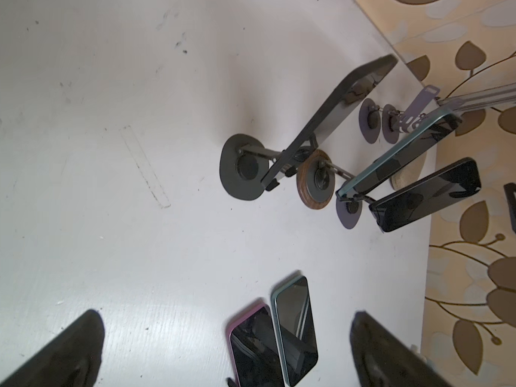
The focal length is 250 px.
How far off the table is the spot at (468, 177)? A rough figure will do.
16 cm
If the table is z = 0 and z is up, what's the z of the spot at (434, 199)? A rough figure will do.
12 cm
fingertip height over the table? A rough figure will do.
18 cm
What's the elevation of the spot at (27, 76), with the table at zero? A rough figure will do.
0 cm
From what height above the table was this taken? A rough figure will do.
27 cm
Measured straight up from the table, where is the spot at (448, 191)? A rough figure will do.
14 cm
